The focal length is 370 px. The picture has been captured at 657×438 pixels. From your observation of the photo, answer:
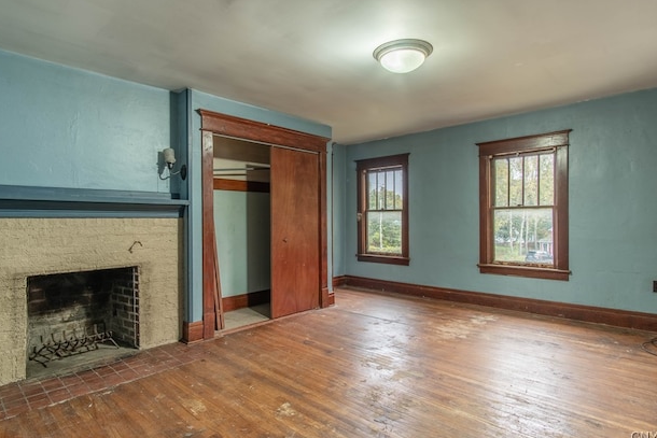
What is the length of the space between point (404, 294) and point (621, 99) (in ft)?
12.7

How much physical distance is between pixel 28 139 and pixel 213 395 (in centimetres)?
258

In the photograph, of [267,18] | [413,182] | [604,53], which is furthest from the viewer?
[413,182]

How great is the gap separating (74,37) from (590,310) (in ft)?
19.2

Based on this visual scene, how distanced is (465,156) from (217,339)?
4.22 meters

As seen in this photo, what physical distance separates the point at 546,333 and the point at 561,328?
30 centimetres

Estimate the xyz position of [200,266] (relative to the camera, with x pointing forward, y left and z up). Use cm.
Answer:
(392, 136, -51)

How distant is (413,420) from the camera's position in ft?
7.54

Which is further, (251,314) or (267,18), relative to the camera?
(251,314)

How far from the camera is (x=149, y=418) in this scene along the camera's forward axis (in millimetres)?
2353

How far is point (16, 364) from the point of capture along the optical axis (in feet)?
9.50

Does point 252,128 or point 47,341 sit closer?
point 47,341

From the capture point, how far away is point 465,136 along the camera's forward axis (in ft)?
18.0

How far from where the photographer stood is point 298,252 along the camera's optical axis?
4.98 m

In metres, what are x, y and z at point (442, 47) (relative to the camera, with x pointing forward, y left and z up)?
(2.94, -0.91, 1.37)

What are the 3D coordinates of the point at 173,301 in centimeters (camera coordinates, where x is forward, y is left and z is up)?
(384, 161, -86)

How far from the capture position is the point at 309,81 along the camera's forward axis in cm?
367

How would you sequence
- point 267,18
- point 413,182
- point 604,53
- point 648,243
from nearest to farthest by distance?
point 267,18 < point 604,53 < point 648,243 < point 413,182

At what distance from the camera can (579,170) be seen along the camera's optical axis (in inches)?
177

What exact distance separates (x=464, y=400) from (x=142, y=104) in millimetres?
3884

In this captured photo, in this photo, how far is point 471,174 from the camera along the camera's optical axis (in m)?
5.44

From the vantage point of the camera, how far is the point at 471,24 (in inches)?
102

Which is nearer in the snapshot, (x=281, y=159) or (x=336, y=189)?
(x=281, y=159)
